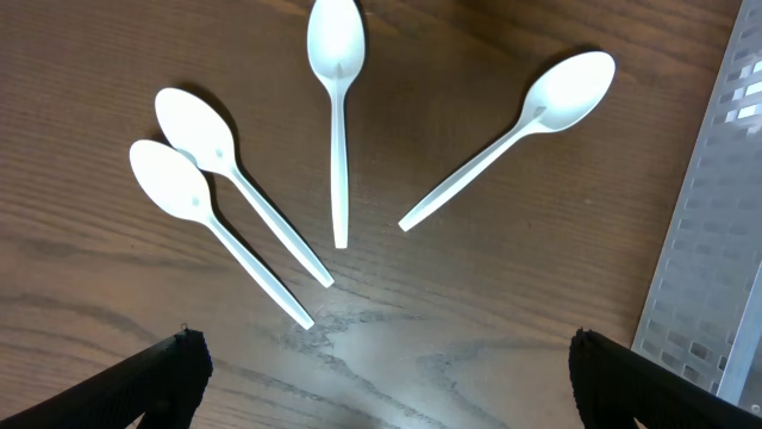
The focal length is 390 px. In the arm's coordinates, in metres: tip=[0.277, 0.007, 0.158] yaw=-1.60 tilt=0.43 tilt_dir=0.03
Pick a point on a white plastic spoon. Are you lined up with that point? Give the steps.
White plastic spoon: at (335, 30)
Spot straight below the gripper: (388, 257)
Offset right in the picture: about -0.036 m
Offset up in the picture: about 0.148 m
Picture right, in the arm's axes = (cos(yaw), sin(yaw)) = (cos(-1.60), sin(-1.60)) = (-0.029, -1.000)
Picture up, in the arm's axes = (-sin(yaw), cos(yaw)) = (1.000, -0.029)
Move = offset right * picture right + offset up * picture up = -0.036 * (-0.029, -1.000) + 0.148 * (1.000, -0.029) = (0.149, 0.032) m
New position = tip + move = (0.277, 0.007) + (0.149, 0.032) = (0.426, 0.039) m
Length of the move = sqrt(0.149^2 + 0.032^2) = 0.152 m
Lined up (within 0.02 m)? 0.152 >= 0.02, so no
